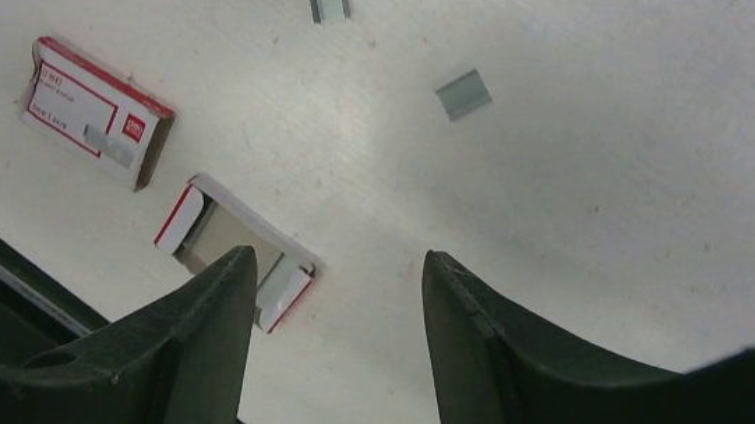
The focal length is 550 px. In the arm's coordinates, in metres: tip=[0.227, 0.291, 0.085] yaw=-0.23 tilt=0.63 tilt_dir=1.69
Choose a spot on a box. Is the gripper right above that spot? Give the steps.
Box: at (80, 102)
Where the gripper would land: (389, 184)
Gap right in the image ~ -0.134 m
Gap up in the image ~ 0.030 m
Image right, in the arm's axes = (cos(yaw), sin(yaw)) = (cos(-0.23), sin(-0.23)) = (0.974, -0.228)
Image up, in the arm's axes = (-sin(yaw), cos(yaw)) = (0.228, 0.974)
Move = gap right * image right + gap up * image up = -0.134 * (0.974, -0.228) + 0.030 * (0.228, 0.974) = (-0.124, 0.060) m
New position = tip + move = (0.227, 0.291) + (-0.124, 0.060) = (0.103, 0.351) m
Length of the move = sqrt((-0.124)**2 + 0.060**2) = 0.138 m
Lined up (within 0.02 m)? 0.138 >= 0.02, so no
